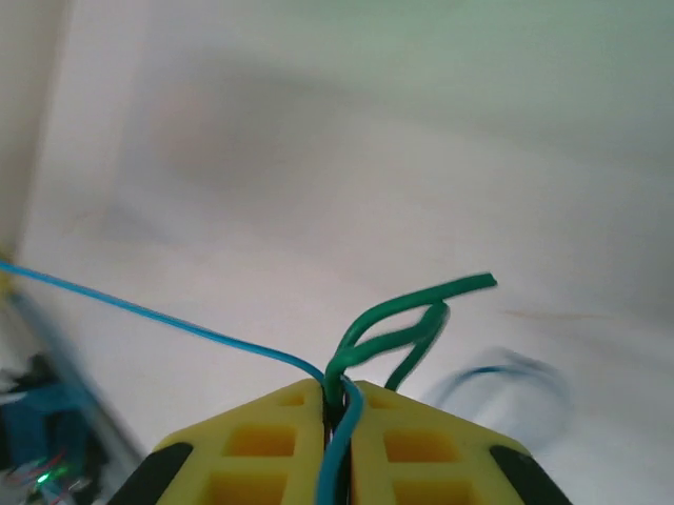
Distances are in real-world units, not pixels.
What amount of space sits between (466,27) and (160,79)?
11.05 inches

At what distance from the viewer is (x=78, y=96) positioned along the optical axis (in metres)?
0.48

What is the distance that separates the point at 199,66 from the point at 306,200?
171 mm

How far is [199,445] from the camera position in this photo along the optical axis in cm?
6.4

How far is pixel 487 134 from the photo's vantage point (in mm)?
182

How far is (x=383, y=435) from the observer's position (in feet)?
0.23

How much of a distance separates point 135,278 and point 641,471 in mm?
362

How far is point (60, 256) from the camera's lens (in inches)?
18.60

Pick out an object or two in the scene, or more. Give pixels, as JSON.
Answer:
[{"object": "green cable", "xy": [395, 321]}]

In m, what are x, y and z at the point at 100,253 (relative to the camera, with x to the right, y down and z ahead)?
(-0.234, 0.000, 0.410)

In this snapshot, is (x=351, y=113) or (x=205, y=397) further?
(x=205, y=397)

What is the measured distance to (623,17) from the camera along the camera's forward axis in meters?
0.15

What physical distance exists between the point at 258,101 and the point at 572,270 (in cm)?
21.8

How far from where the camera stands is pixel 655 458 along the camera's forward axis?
0.453 feet

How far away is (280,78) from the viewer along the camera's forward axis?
268 millimetres

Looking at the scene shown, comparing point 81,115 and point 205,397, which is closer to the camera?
point 205,397

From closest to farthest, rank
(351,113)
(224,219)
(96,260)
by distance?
(351,113) → (224,219) → (96,260)

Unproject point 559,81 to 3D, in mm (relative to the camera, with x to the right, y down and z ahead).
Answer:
(91, -69, 166)
